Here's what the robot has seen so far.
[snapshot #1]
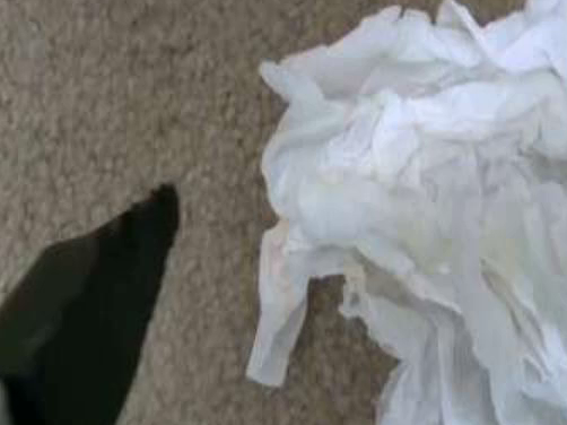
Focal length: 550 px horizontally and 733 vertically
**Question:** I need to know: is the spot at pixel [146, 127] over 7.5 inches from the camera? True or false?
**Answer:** False.

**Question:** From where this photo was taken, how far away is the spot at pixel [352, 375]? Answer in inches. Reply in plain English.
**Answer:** The depth is 5.0 inches.

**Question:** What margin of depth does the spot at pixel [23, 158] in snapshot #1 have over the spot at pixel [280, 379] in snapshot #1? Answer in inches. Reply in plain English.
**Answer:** Close to 0.8 inches.

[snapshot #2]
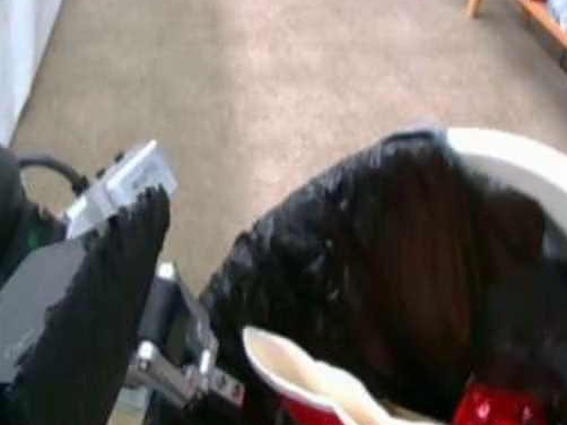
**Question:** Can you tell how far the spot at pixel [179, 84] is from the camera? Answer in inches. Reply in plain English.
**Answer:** It's roughly 51.3 inches from the lens.

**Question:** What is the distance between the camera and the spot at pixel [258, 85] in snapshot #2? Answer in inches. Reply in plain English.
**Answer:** Roughly 52.5 inches.

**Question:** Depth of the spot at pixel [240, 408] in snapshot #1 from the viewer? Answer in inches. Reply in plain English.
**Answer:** The camera is 5.2 inches from the spot at pixel [240, 408] in snapshot #1.

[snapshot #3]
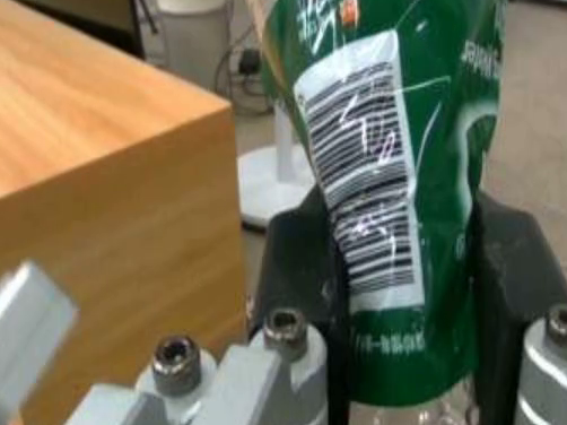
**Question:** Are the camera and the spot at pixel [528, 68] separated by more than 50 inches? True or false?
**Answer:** True.

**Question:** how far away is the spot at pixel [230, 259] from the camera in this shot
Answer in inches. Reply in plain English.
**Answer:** About 29.0 inches from the camera.

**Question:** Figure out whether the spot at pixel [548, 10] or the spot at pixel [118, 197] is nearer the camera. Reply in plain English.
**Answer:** The spot at pixel [118, 197] is closer to the camera.

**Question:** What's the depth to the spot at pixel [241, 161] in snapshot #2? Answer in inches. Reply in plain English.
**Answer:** It's roughly 44.7 inches from the lens.

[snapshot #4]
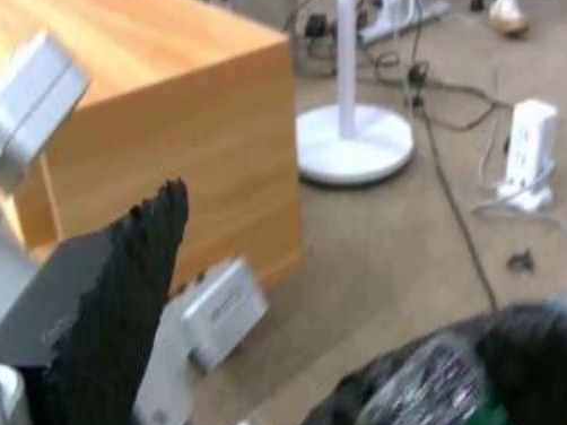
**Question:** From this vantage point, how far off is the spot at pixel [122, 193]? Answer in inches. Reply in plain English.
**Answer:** It's 23.7 inches away.

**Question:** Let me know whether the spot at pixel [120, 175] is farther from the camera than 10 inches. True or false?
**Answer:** True.

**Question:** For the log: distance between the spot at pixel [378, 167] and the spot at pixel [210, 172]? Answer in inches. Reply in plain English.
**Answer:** Somewhere around 24.9 inches.

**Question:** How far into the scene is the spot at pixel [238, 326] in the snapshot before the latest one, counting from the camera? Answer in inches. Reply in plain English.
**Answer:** Looks like 30.5 inches.

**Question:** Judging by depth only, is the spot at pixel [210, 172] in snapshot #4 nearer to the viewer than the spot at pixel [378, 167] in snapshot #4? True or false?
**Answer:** True.

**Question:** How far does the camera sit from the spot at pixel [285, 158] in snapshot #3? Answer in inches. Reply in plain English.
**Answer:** It's 51.5 inches away.

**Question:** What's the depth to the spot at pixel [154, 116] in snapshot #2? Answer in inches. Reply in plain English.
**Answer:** It's roughly 47.5 inches from the lens.

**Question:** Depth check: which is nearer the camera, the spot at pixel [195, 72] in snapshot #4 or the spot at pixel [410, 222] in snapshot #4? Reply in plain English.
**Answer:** Closer: the spot at pixel [195, 72] in snapshot #4

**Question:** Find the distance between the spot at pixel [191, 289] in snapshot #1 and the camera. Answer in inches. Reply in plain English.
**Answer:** 5.4 inches from the camera.

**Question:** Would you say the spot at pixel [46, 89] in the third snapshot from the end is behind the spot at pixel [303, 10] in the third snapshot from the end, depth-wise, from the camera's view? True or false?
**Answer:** False.

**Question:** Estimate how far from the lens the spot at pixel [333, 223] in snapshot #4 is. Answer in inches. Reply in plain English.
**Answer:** 44.9 inches from the camera.

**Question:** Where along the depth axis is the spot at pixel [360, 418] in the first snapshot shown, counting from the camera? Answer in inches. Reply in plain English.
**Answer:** 4.9 inches from the camera.

